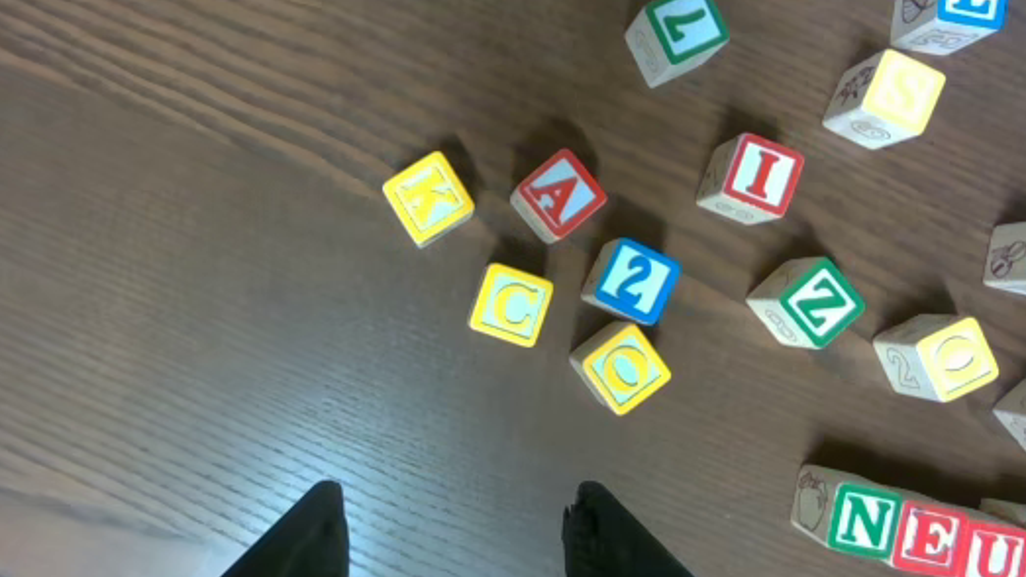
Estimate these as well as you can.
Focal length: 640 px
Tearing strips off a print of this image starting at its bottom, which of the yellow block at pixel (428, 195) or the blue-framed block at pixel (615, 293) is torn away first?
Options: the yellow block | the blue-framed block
the blue-framed block
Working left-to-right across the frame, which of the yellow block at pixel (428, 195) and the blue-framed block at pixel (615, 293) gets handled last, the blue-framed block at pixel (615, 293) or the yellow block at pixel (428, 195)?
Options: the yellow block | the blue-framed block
the blue-framed block
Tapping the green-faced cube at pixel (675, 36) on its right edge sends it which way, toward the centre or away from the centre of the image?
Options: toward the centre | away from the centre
toward the centre
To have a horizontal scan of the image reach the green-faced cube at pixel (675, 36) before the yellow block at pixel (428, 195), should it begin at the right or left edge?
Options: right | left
right
